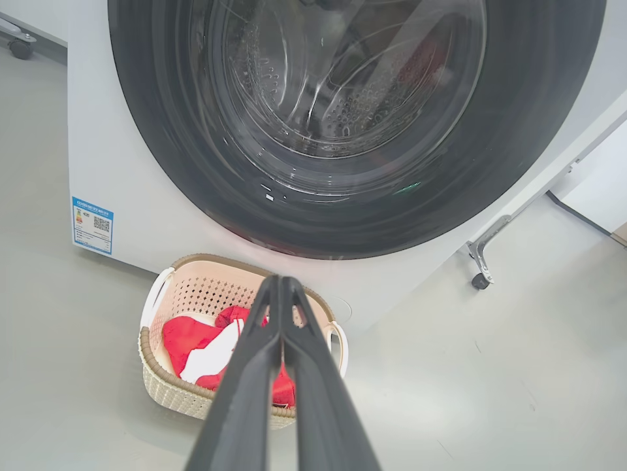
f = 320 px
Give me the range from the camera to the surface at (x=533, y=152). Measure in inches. Approximately 13.0 inches
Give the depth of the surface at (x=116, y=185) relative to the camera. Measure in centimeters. Approximately 42.1 centimeters
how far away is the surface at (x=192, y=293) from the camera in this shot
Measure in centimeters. Approximately 49.7 centimeters
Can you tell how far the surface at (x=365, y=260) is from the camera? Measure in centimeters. Approximately 49.7 centimeters
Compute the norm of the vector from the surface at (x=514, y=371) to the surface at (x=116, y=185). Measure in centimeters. Approximately 104.2 centimeters
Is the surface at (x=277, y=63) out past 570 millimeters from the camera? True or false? False
